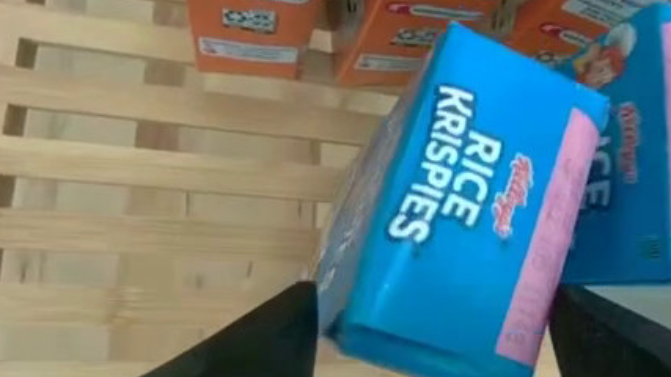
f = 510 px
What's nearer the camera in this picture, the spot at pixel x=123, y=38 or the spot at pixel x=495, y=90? The spot at pixel x=495, y=90 sits closer.
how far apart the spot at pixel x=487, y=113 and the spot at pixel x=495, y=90 approx 0.6 cm
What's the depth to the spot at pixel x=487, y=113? Roughly 10.3 cm from the viewpoint.
